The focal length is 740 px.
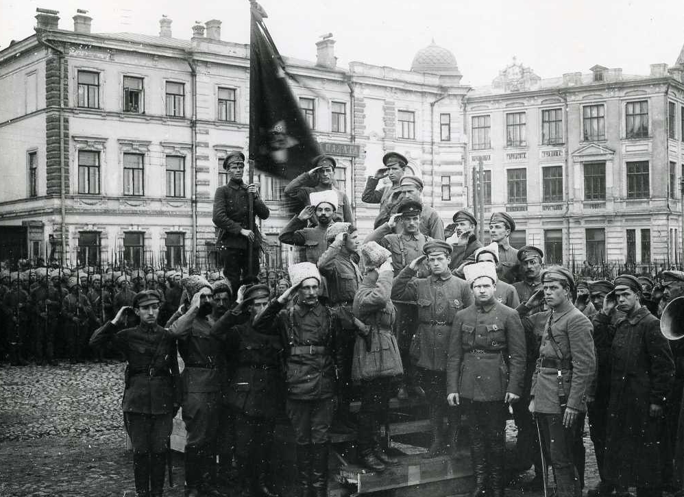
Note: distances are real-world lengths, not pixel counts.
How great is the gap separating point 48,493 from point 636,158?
36.9 m

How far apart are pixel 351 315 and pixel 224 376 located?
126cm

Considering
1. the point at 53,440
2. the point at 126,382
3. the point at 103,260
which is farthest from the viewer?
the point at 103,260

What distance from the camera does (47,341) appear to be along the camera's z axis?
1554 cm

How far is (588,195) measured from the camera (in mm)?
39181

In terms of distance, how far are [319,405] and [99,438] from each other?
13.2ft

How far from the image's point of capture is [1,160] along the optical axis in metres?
29.1

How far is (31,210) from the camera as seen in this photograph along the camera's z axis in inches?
1088

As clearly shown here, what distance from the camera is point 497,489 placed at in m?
5.82

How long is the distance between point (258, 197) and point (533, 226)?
1335 inches

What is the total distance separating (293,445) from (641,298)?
4639 mm

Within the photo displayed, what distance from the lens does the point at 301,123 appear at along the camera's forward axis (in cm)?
785

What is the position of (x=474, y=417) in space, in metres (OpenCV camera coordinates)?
(1.07, 1.36, 5.93)

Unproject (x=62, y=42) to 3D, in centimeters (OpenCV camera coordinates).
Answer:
(-965, -713, 2623)

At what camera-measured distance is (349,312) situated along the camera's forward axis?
243 inches

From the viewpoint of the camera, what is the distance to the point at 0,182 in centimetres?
2885

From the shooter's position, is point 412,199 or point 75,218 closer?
point 412,199

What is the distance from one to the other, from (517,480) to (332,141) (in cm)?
2647

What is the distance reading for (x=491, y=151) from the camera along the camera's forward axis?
133 ft

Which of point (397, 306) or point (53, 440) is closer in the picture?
point (397, 306)

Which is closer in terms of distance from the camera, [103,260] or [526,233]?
[103,260]

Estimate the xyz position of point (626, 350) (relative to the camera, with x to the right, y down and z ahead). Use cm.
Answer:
(225, 81, 580)

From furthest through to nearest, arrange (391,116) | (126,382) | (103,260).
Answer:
(391,116), (103,260), (126,382)
